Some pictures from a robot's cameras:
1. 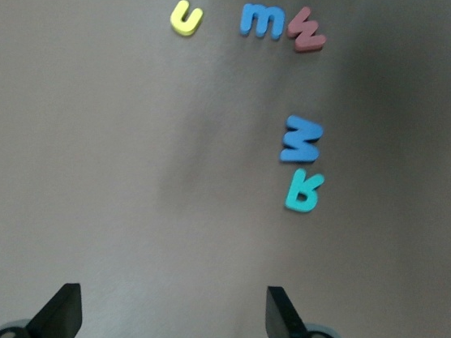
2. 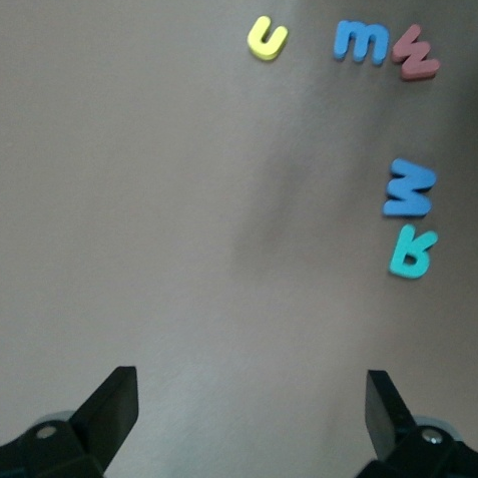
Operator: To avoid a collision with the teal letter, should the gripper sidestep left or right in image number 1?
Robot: Left.
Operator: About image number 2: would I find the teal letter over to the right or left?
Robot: Right.
